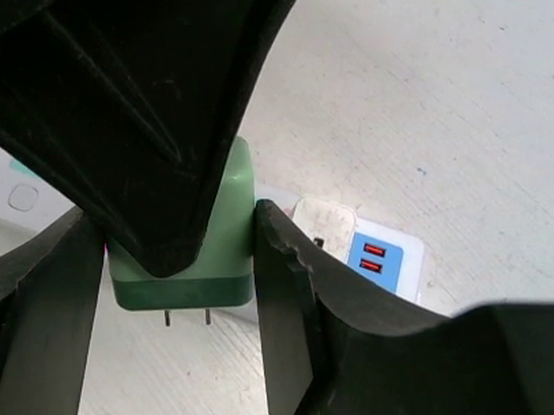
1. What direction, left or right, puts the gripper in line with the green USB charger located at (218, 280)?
Right.
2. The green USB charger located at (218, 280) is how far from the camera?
5.8 inches.
